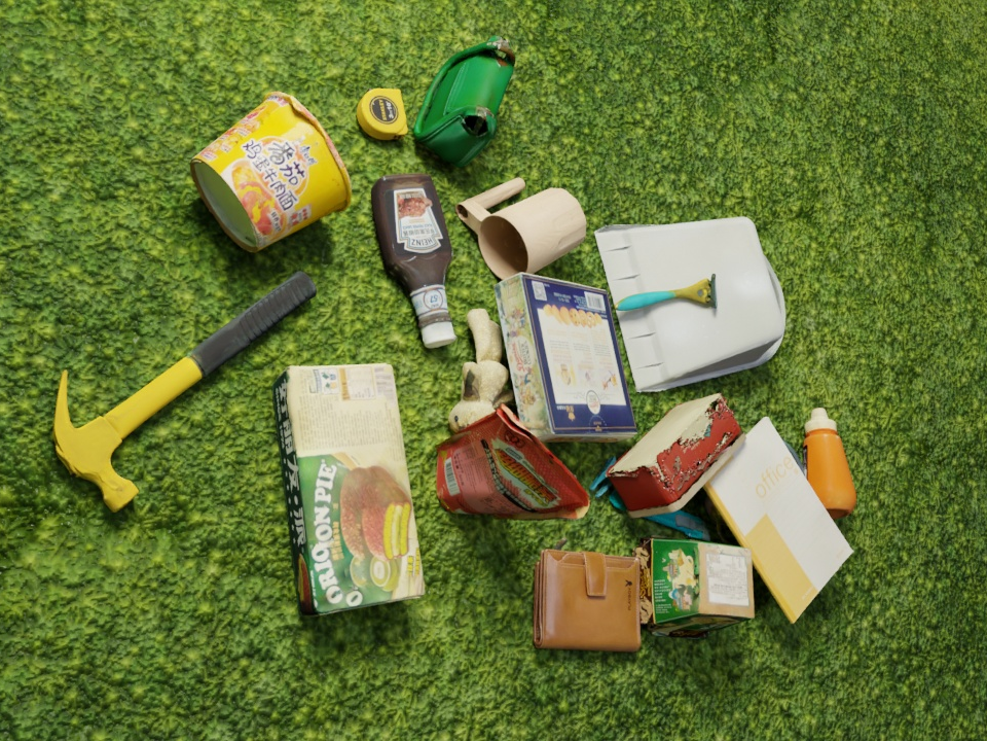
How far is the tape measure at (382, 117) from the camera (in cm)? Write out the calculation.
Opposite edges: (382, 88), (382, 140)
Actual size ≈ 6.0 cm
Size in the image = 140 - 88 = 52 px
Focal length ≈ 940 px
Distance from the camera = focal length × actual size / size in the image = 940 × 6.0 / 52 = 108.5 cm
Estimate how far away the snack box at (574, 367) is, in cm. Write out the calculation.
Opposite edges: (548, 277), (580, 441)
Actual size ≈ 18.9 cm
Size in the image = √((580 - 548)² + (441 - 277)²) = 167 px
Distance from the camera = focal length × actual size / size in the image = 940 × 18.9 / 167 = 106.4 cm
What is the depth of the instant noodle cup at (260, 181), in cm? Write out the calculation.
Opposite edges: (213, 216), (327, 134)
Actual size ≈ 14.2 cm
Size in the image = √((327 - 213)² + (216 - 134)²) = 140 px
Distance from the camera = focal length × actual size / size in the image = 940 × 14.2 / 140 = 95.3 cm
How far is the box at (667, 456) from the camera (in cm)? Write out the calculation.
Opposite edges: (625, 507), (729, 409)
Actual size ≈ 16.8 cm
Size in the image = √((729 - 625)² + (507 - 409)²) = 143 px
Distance from the camera = focal length × actual size / size in the image = 940 × 16.8 / 143 = 110.4 cm
